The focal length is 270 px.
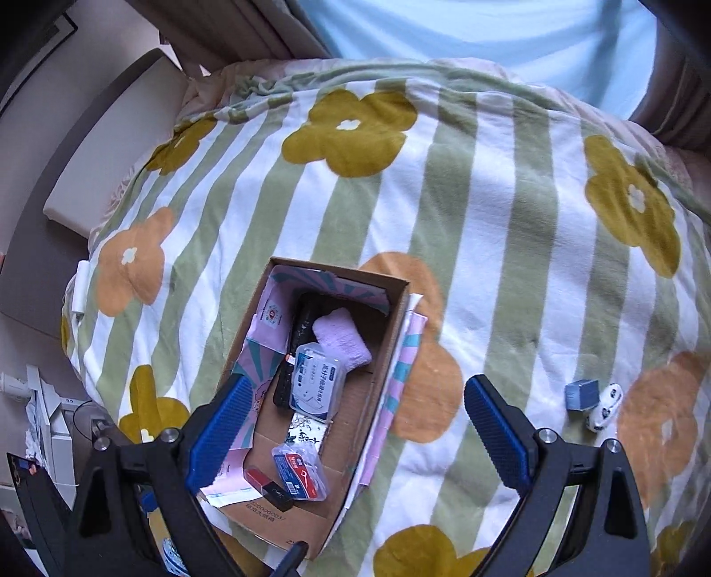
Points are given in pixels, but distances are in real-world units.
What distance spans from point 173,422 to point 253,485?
19.7 centimetres

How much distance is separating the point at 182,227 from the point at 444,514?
0.68 metres

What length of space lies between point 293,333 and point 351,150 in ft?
1.02

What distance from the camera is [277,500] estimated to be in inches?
10.32

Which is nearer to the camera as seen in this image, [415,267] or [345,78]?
[415,267]

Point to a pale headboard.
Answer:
[111,147]

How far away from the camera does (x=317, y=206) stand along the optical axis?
406 millimetres

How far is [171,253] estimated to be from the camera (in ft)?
1.44

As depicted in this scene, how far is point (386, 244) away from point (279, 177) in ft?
0.77

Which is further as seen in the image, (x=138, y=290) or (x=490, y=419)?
(x=138, y=290)

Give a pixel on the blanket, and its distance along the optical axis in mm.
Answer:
(467, 213), 353 mm

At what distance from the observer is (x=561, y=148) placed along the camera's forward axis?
1.059 ft

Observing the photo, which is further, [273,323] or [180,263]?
[180,263]

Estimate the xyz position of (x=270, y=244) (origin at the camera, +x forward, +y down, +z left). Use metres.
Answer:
(0.418, -0.095, 0.137)

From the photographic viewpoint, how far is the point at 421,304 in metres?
0.35

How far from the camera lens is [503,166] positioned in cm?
33.5

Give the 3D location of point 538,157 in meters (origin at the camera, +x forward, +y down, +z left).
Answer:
(0.338, -0.250, -0.312)

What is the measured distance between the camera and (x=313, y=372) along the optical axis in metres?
0.30

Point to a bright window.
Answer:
(480,31)

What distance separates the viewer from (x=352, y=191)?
15.71 inches
